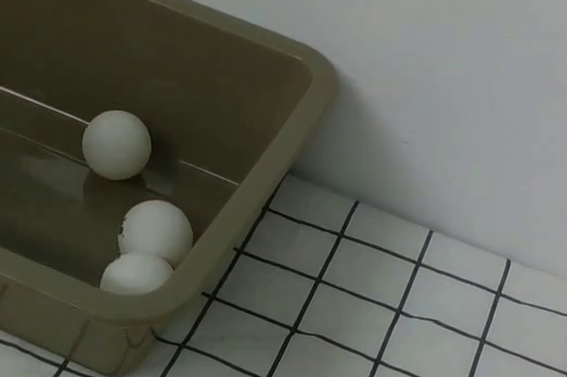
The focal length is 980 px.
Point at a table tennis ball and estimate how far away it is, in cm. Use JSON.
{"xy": [115, 133], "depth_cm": 56.2}
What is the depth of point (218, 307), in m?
0.53
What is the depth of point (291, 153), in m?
0.48
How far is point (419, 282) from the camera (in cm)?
56.1
